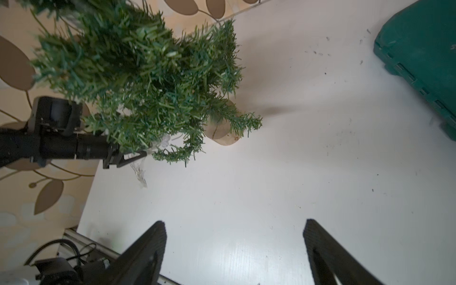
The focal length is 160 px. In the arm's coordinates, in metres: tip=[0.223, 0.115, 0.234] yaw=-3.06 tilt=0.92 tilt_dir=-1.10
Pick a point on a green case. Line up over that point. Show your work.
Green case: at (415, 40)
Spot straight below the gripper: (290, 213)
Offset right in the picture ≈ 0.210 m
Offset up in the picture ≈ 0.223 m
Picture right, in the arm's axes = (cos(yaw), sin(yaw)) = (cos(-3.06), sin(-3.06)) = (-0.997, -0.082)
Picture up, in the arm's axes = (-sin(yaw), cos(yaw)) = (0.082, -0.997)
Move = offset right * picture right + offset up * picture up = 0.210 * (-0.997, -0.082) + 0.223 * (0.082, -0.997) = (-0.191, -0.240) m
New position = tip + move = (0.223, 0.115) + (-0.191, -0.240) = (0.032, -0.125) m
Distance to move = sqrt((-0.191)^2 + (-0.240)^2) = 0.307 m
Lined up already (within 0.02 m)? 0.307 >= 0.02, so no
